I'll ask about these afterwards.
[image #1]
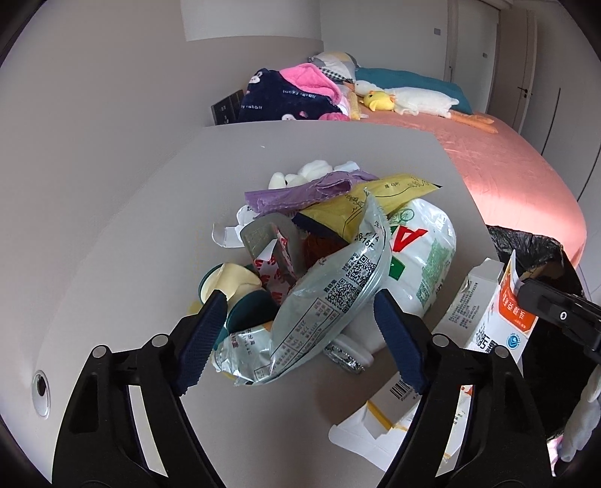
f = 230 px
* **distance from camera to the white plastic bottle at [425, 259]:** 0.143 m.
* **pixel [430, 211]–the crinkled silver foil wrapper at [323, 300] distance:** 0.118 m.
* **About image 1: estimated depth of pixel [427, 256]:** 0.144 m.
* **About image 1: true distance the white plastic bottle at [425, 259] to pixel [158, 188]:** 0.346 m.
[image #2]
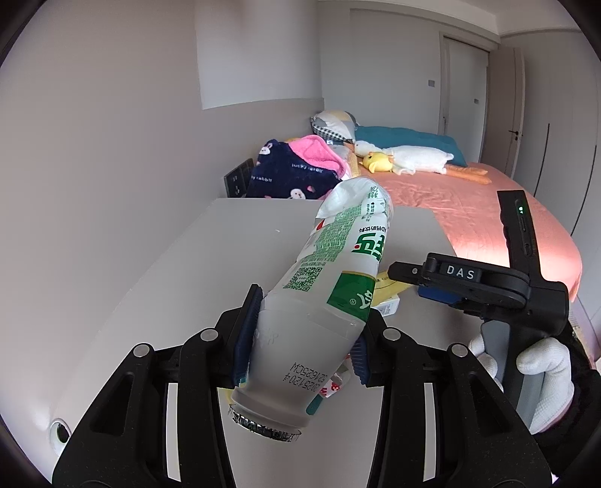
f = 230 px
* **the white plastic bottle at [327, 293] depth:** 0.079 m.
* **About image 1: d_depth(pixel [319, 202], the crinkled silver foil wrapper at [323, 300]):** 0.041 m.
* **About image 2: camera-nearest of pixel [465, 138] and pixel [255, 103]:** Pixel [255, 103].
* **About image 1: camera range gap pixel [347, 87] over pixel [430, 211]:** 1.212 m.
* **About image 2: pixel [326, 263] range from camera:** 0.090 m.
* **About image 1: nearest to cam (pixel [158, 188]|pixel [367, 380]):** Pixel [367, 380].
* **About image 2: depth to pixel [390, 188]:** 1.207 m.
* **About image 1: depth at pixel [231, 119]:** 0.541 m.
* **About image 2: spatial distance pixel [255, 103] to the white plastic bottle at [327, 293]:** 0.778 m.
